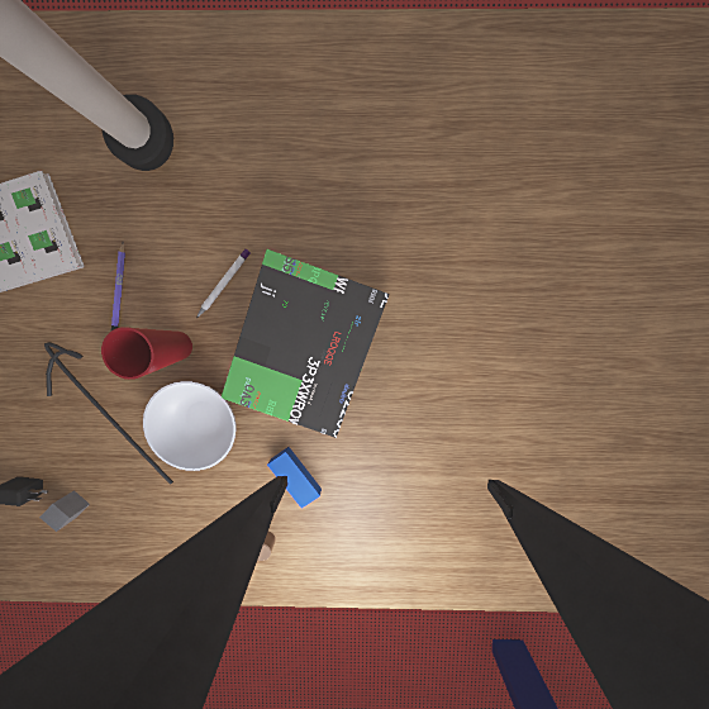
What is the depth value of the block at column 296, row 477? 45.7cm
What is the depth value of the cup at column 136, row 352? 39.8cm
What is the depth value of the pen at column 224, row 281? 43.0cm
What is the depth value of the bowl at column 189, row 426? 46.5cm
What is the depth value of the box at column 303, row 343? 36.5cm
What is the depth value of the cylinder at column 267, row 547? 46.3cm
